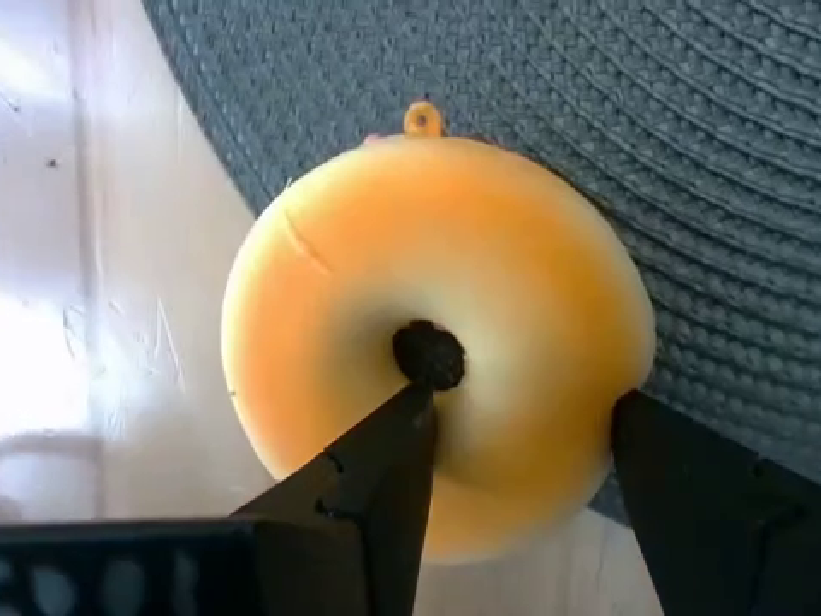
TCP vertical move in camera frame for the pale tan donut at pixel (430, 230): Up
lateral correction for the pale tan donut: Left: 0.019 meters
